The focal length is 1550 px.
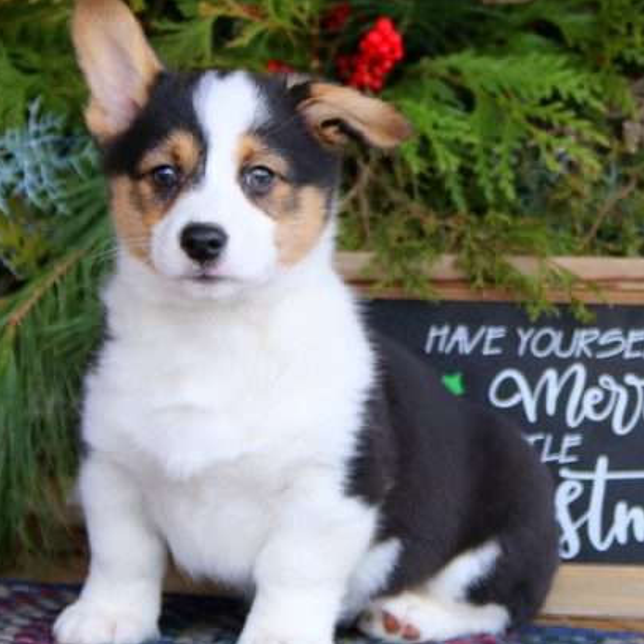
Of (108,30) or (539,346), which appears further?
(539,346)

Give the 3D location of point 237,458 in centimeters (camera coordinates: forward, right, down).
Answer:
(203, -11, 18)

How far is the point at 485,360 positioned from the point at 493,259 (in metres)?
0.17

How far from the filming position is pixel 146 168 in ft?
6.64

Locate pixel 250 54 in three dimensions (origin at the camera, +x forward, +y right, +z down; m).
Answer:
(2.63, -0.12, -0.45)

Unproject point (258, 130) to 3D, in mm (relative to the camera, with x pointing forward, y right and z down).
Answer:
(2018, -83, -250)

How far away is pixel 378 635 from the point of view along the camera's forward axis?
2.25m

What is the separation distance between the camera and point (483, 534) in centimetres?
230

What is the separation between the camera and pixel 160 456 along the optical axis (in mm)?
2048

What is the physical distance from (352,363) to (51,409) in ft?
1.95

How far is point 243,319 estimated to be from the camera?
2104 mm

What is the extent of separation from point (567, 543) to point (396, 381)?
46cm

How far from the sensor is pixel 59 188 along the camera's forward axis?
2.62 meters

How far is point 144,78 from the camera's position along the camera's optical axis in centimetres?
211

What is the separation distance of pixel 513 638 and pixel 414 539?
0.21m

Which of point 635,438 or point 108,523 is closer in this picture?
point 108,523

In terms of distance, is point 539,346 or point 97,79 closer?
point 97,79

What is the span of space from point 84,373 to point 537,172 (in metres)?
0.89

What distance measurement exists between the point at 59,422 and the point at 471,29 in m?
1.00

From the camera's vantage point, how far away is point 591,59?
105 inches

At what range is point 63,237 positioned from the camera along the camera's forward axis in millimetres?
2598
